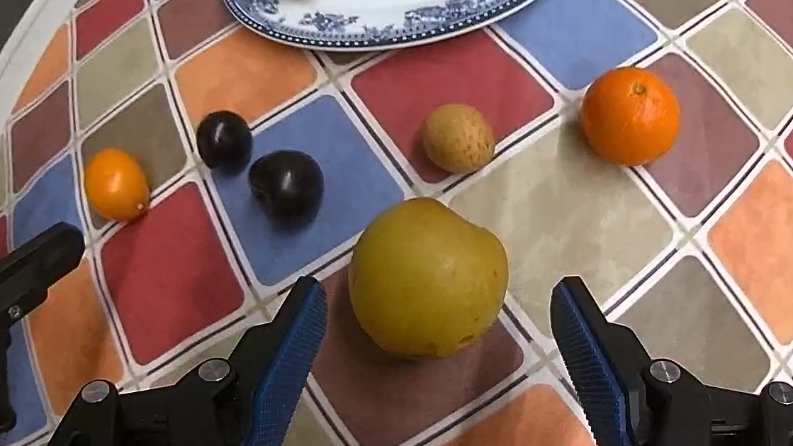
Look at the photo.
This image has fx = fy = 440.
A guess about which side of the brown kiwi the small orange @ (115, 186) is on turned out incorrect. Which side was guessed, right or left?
right
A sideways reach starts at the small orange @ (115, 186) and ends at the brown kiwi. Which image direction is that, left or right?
right
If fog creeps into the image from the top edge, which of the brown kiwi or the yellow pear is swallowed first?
the brown kiwi
